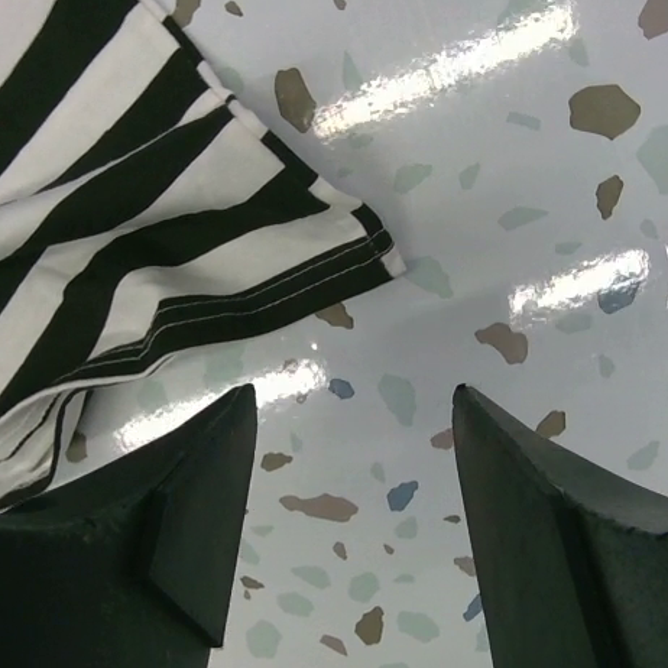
How far away is the cloth at (x=94, y=219) from the hand's fingertips?
A: 2 cm
B: 11 cm
C: 1 cm
D: 5 cm
Answer:
B
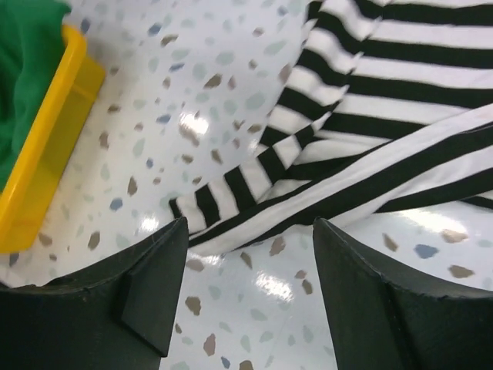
How far away is the cloth at (x=31, y=42) from the hand's fingertips?
A: 27 cm
B: 53 cm
Answer:
A
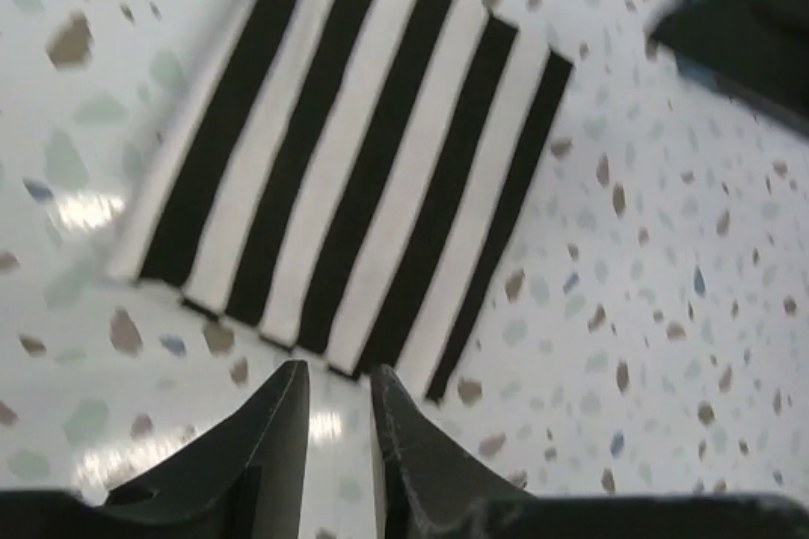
How far away is the cloth at (x=332, y=197) from the hand's fingertips?
A: 15 cm
B: 8 cm
Answer:
A
